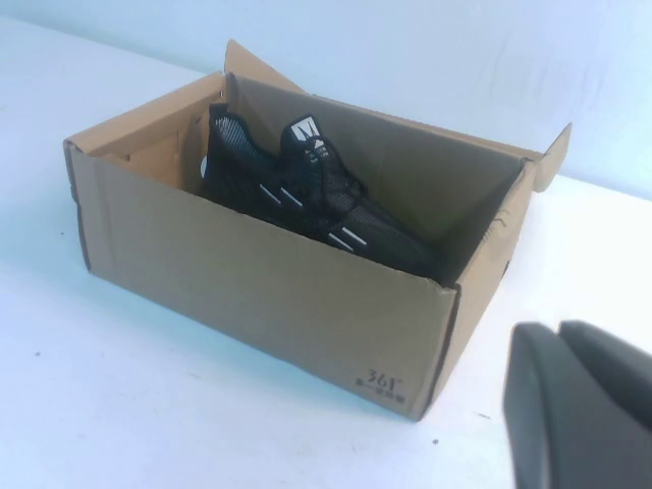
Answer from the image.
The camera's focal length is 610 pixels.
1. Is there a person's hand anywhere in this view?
No, there is no hand to be seen.
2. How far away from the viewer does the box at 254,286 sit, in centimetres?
43.9 centimeters.
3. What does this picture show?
It shows a black shoe with white markings resting in an open brown cardboard box on a white surface.
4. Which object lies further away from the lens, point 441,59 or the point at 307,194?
Point 441,59.
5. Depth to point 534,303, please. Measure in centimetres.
55.6 centimeters.
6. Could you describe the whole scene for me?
An open cardboard box sits on a white surface with a dark mesh shoe inside it. The box has a small printed marking near a lower corner, and a blurry dark gripper part shows at the lower right.
